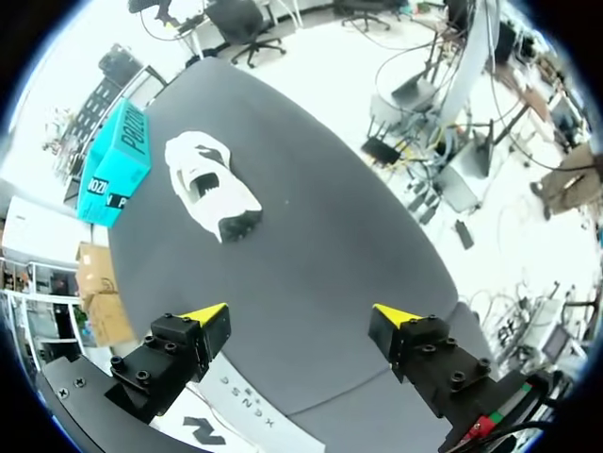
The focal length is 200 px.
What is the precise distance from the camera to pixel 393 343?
7.1 centimetres

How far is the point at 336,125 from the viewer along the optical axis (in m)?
1.154

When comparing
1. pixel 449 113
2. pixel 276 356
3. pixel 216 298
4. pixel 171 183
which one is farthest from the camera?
pixel 449 113

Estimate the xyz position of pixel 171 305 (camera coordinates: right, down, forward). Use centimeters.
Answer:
(-27.7, 15.5, 33.4)

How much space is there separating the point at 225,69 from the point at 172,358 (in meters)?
0.764

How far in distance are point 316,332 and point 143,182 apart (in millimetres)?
588

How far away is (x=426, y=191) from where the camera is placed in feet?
2.793

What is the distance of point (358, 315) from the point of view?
10.36 inches

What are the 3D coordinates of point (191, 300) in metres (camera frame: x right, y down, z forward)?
(-0.212, 0.132, 0.324)

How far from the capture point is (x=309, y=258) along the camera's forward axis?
0.967 ft

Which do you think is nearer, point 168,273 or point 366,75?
point 168,273

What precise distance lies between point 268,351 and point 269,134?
15.51 inches

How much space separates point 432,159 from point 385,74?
58.4 cm

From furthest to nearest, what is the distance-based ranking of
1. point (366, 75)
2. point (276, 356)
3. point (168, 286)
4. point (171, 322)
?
point (366, 75), point (168, 286), point (276, 356), point (171, 322)

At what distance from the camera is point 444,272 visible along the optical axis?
0.247 metres

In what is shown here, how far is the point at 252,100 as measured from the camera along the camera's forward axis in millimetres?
395

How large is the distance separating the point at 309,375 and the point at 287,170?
34.3cm

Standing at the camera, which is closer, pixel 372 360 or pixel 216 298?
pixel 372 360

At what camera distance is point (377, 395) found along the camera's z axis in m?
0.225

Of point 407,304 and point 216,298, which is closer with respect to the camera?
point 407,304

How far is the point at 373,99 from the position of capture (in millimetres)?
858

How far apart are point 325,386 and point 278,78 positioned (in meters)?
2.027

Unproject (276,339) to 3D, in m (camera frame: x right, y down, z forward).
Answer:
(-0.040, 0.169, 0.280)
